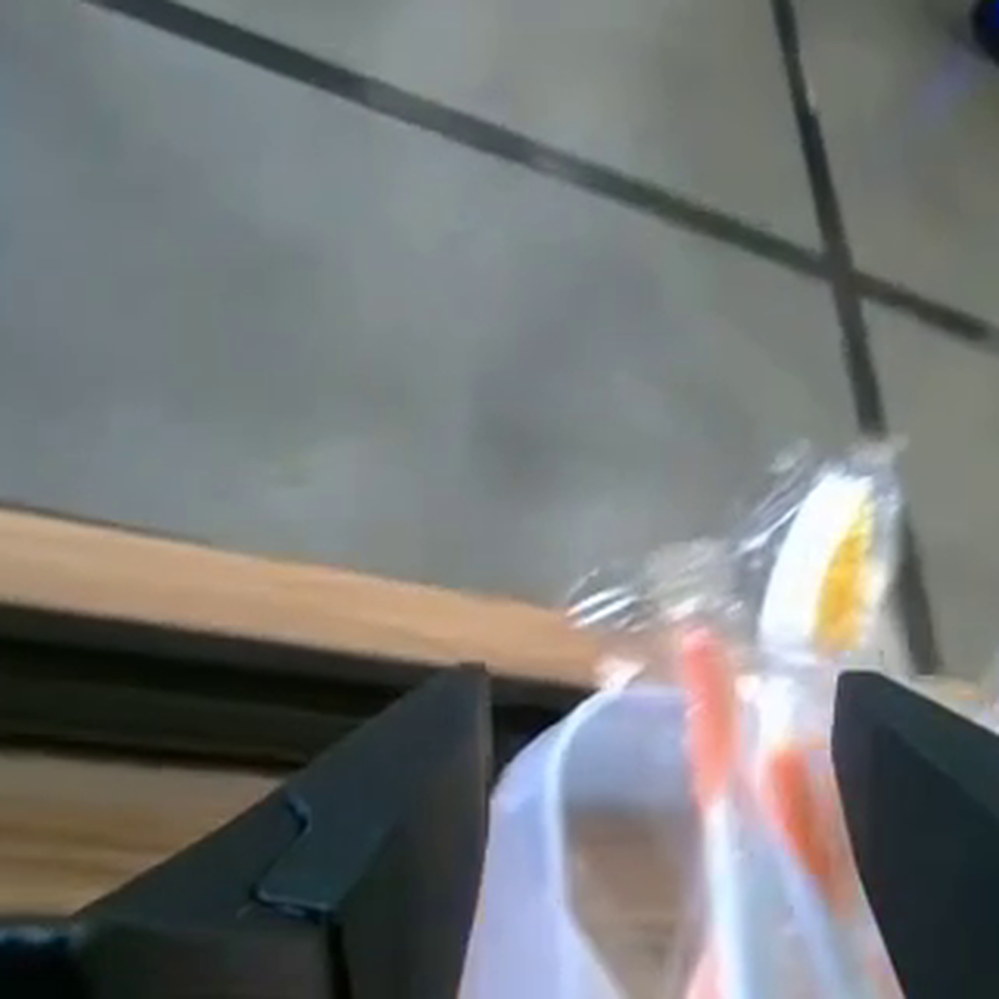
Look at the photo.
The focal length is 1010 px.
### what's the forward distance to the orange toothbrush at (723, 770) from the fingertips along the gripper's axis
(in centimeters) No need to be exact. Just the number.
2

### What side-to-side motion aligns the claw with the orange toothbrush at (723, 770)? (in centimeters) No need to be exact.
1 to the right

